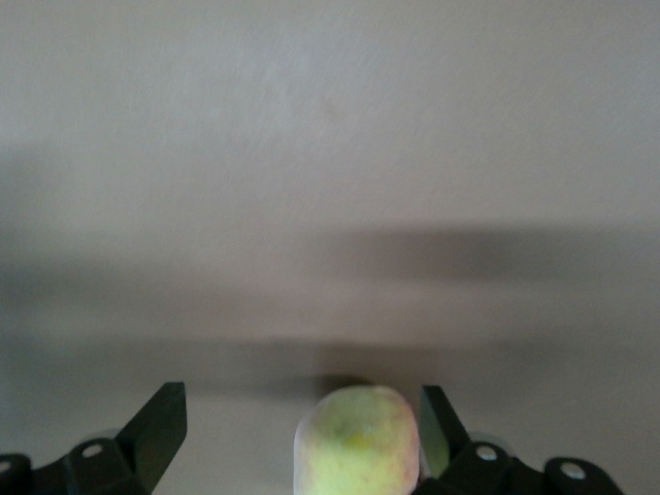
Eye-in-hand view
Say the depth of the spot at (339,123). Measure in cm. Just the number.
21.1
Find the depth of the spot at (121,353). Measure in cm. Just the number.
25.4
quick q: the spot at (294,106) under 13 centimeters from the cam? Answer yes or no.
no
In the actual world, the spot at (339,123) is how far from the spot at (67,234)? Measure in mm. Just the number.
179
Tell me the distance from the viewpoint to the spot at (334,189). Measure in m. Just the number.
0.218
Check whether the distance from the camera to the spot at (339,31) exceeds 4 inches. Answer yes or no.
yes
